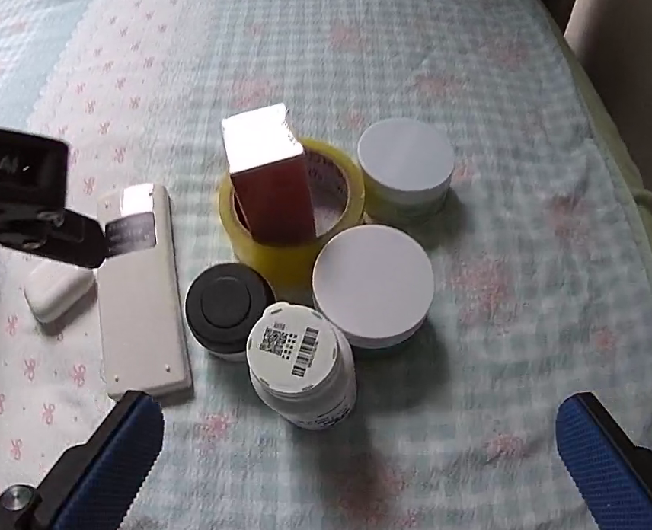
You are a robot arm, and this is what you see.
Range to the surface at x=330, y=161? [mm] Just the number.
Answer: 325
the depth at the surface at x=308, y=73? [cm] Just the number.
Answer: 42
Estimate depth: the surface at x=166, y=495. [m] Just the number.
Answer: 0.25
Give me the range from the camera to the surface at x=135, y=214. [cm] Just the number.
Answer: 35
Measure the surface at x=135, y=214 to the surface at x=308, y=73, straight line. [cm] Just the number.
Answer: 21
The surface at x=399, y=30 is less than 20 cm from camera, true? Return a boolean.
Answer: False
